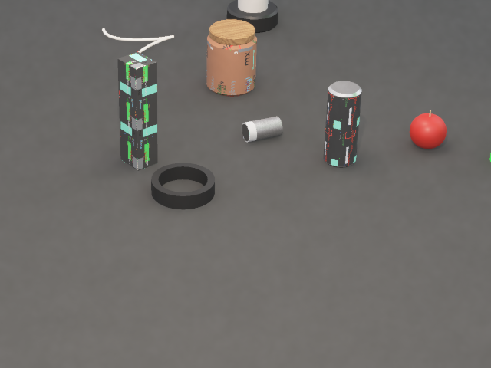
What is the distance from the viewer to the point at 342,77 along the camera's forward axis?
225.9 centimetres

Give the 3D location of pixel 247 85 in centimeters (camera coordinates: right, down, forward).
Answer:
(0.3, -17.5, 217.8)

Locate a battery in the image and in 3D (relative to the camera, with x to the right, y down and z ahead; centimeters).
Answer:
[261,129], at (2.7, -9.1, 203.4)

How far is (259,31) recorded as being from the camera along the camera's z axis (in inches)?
94.90

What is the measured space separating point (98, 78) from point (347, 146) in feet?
1.72

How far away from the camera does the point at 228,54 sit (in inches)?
84.07

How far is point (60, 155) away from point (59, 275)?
33.2 centimetres

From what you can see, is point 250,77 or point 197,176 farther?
point 250,77

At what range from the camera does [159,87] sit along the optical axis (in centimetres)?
220.8

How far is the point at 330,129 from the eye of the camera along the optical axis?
6.408 ft

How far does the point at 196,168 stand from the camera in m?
1.92

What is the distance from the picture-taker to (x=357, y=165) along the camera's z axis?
1991mm

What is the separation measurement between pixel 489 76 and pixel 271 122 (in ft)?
1.58

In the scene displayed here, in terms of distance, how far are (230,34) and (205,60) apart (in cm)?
18.1

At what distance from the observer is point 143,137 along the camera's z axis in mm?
1934

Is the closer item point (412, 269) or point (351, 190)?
point (412, 269)

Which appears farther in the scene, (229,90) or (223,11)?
(223,11)

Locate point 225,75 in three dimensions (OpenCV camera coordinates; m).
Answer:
(-0.034, -0.190, 2.157)
